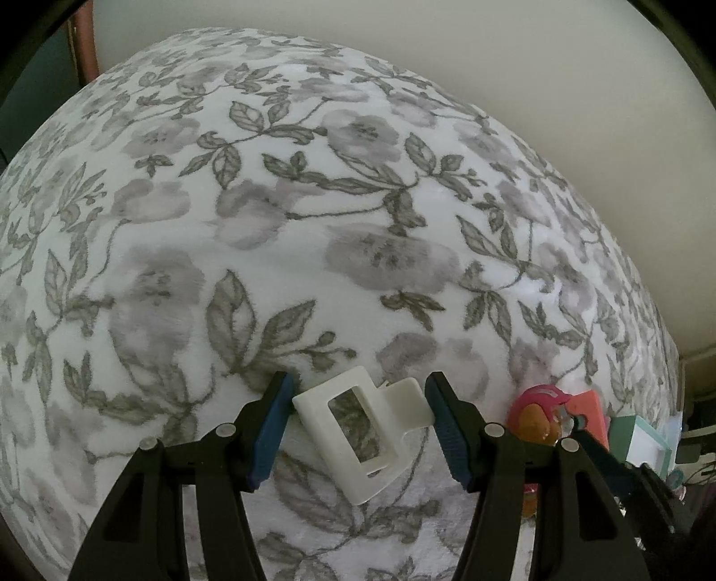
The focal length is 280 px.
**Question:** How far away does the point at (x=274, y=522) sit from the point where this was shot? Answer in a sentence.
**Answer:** The range from the camera to the point at (x=274, y=522) is 99 millimetres.

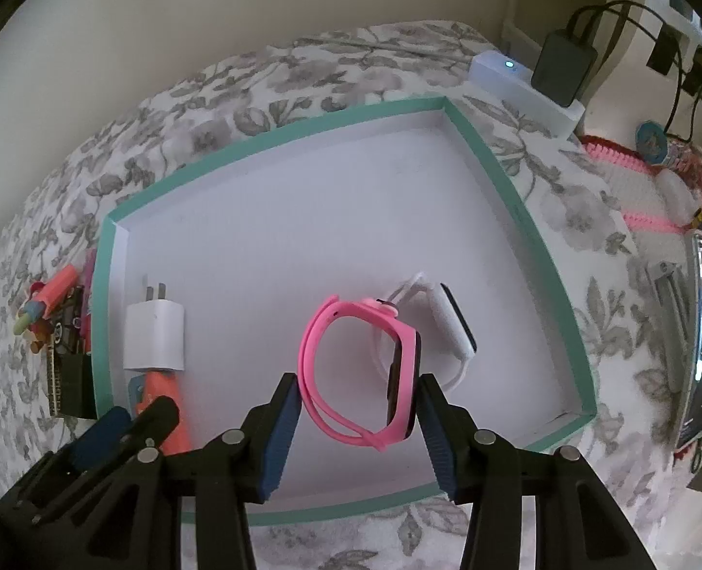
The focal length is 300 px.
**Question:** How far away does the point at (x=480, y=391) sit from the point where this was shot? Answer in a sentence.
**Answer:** The range from the camera to the point at (x=480, y=391) is 144 millimetres.

